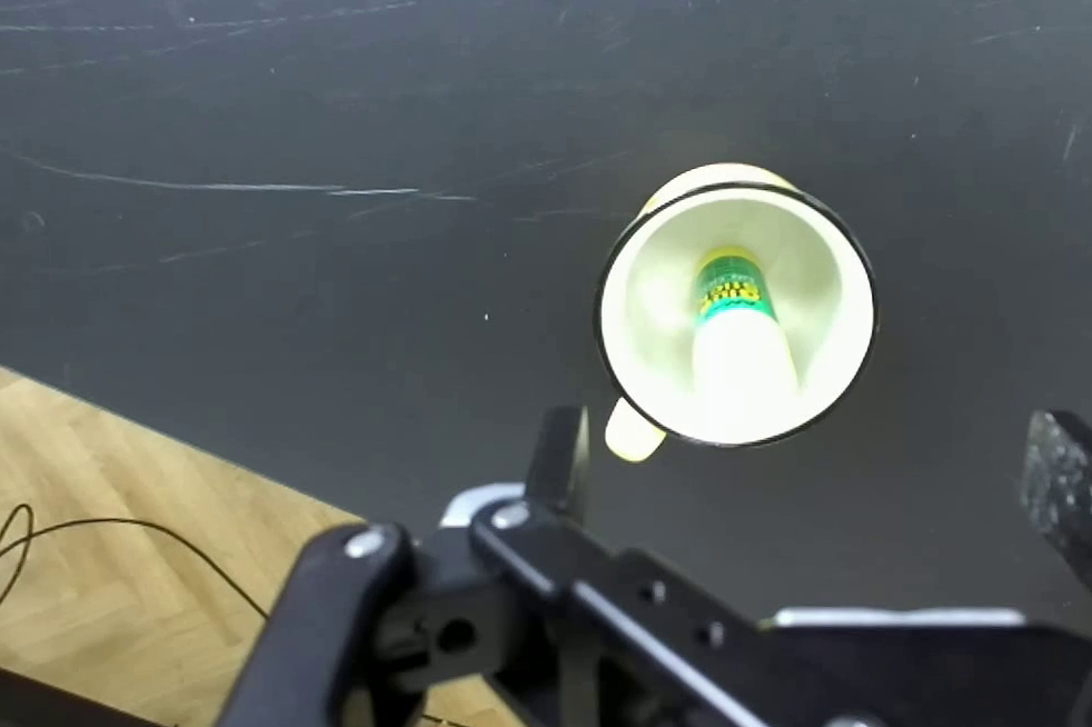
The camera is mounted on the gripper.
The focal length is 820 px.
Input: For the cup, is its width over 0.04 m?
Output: yes
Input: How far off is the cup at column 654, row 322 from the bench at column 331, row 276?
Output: approximately 0.163 m
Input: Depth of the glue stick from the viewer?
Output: approximately 0.263 m
